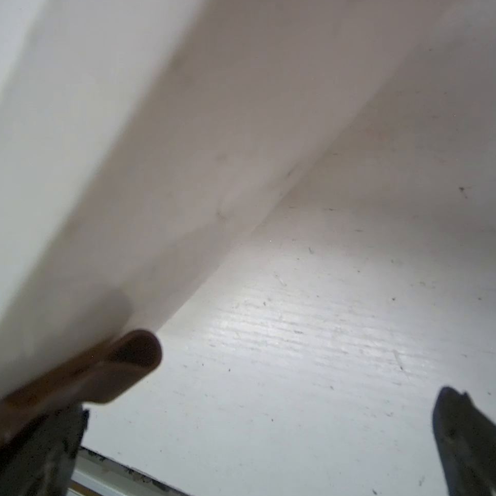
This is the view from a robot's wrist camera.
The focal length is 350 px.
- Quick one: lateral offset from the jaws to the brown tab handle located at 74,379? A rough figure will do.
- It comes to 4 cm left.
